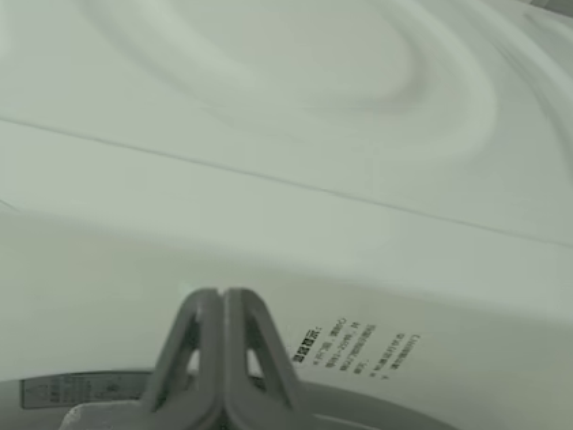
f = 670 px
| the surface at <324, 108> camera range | 353mm |
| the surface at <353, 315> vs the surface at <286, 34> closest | The surface at <353, 315> |
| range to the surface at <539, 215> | 336mm |
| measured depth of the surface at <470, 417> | 307mm |
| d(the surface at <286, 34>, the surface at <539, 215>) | 181mm |
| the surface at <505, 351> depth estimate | 284mm |
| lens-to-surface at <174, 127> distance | 286mm |
